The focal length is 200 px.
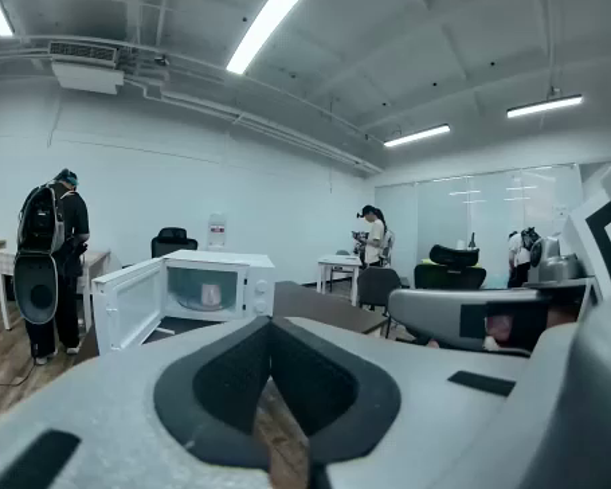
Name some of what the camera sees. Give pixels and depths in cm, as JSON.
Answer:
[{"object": "cup", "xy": [206, 293], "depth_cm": 77.1}, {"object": "microwave", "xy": [242, 278], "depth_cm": 74.3}]

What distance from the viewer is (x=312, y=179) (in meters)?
4.001

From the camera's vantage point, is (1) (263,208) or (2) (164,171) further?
(1) (263,208)

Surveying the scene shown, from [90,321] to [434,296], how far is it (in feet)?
7.774

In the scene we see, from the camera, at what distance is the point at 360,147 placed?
4561 mm

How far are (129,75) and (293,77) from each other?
8.415ft

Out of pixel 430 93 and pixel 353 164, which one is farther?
pixel 353 164

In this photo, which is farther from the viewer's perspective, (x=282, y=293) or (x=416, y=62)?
(x=416, y=62)

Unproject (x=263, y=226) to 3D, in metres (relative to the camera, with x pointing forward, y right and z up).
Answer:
(3.347, -0.696, 0.301)

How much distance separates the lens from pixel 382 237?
2.686 meters

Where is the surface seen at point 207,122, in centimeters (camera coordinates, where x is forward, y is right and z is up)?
(255.7, -148.6, 189.6)

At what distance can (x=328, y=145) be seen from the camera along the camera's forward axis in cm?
345.2

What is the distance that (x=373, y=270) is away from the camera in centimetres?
208.8

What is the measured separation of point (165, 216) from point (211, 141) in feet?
4.473

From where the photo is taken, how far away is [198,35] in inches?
59.89

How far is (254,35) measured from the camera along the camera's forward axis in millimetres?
1165

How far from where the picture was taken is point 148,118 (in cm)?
197.6

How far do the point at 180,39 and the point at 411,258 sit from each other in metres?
5.724
